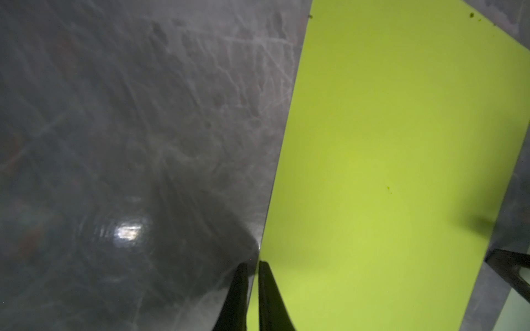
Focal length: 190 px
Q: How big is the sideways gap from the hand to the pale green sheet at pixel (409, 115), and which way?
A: To be in line with the pale green sheet at pixel (409, 115), the fingertips should slide 9.0 cm to the right.
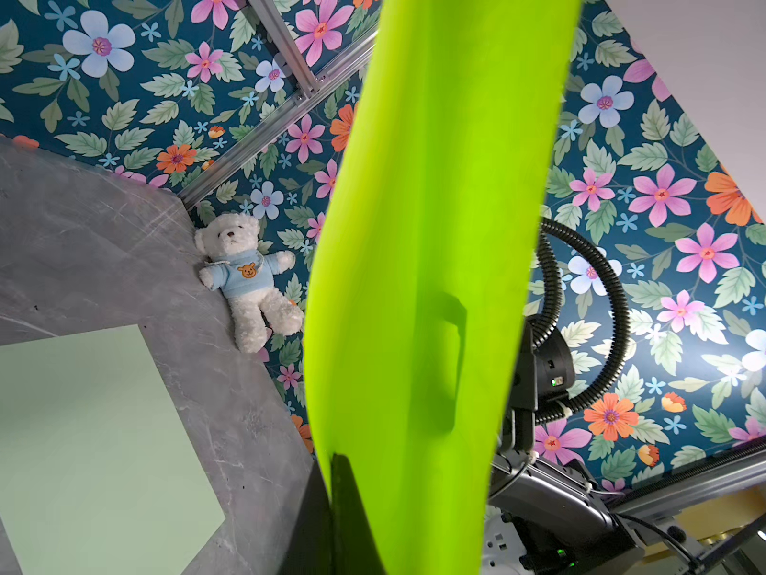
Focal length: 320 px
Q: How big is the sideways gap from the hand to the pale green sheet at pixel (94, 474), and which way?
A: To be in line with the pale green sheet at pixel (94, 474), the fingertips should slide 26.9 cm to the left.
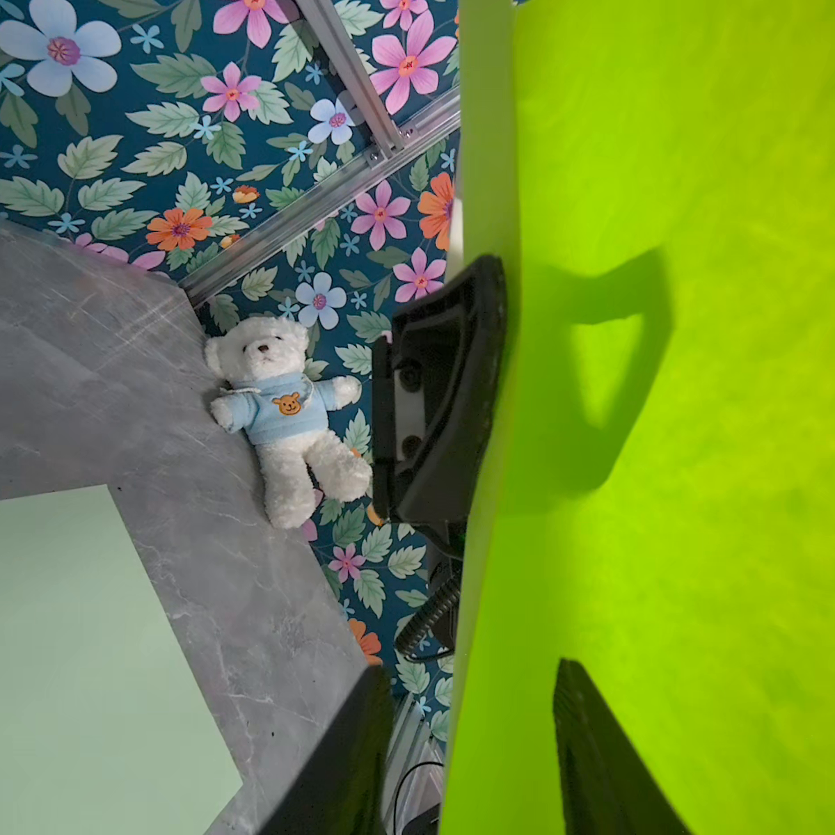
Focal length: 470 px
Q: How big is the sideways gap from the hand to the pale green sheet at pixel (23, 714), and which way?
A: To be in line with the pale green sheet at pixel (23, 714), the fingertips should slide 31.8 cm to the left.
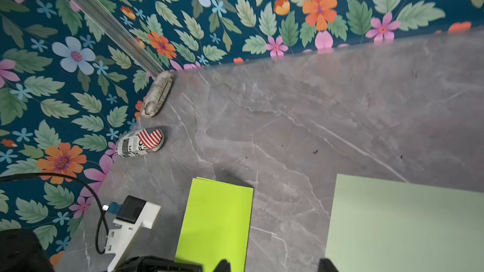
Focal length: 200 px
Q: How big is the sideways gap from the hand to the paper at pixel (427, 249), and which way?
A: To be in line with the paper at pixel (427, 249), the fingertips should slide 19.6 cm to the right.
